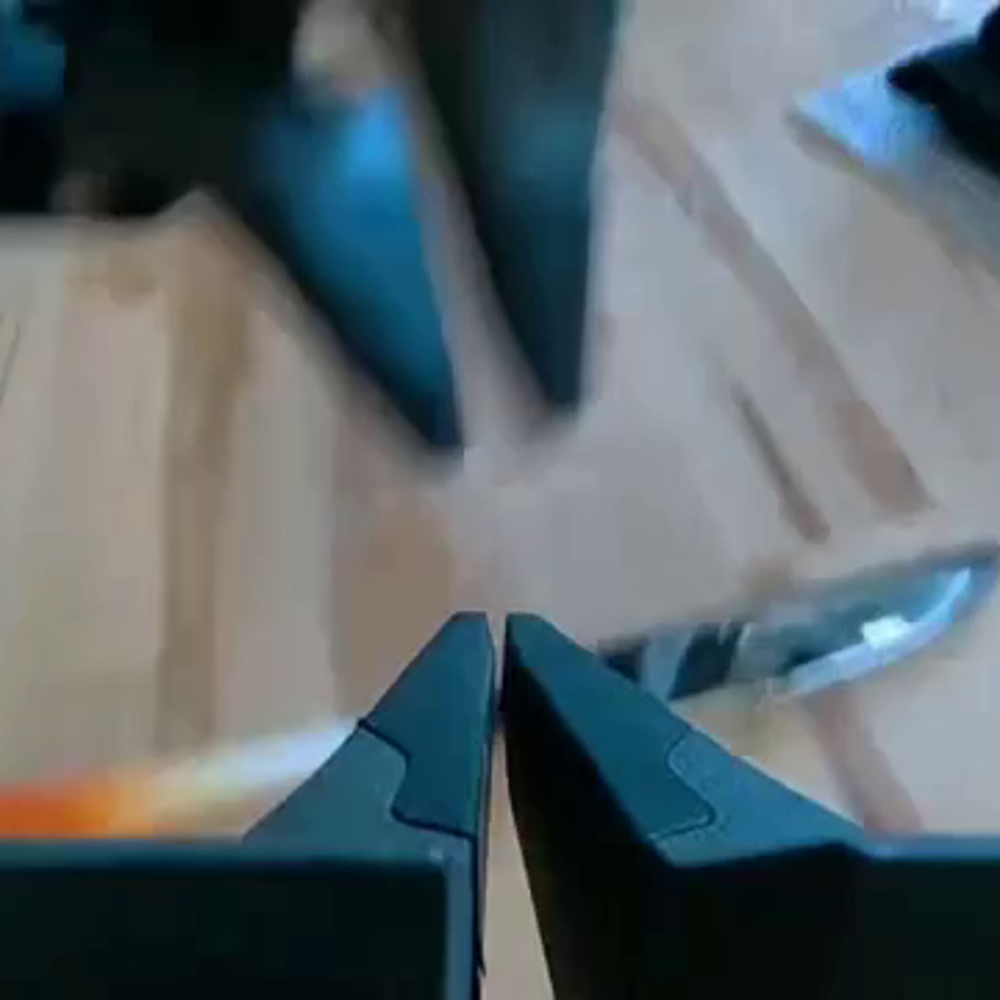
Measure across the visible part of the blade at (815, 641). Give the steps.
Actual size ≈ 1.9 cm
Endpoints: (801, 592), (828, 685)
Size in the image = √((828 - 801)² + (685 - 592)²) = 97 px
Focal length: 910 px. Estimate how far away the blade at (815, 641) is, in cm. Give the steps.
Depth = focal length · actual size / size in the image = 910 · 1.9 / 97 = 17.8 cm
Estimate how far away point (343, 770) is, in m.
0.066
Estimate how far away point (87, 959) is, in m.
0.034
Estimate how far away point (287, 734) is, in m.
0.196
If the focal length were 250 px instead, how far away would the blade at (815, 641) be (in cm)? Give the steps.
Depth = focal length · actual size / size in the image = 250 · 1.9 / 97 = 4.9 cm
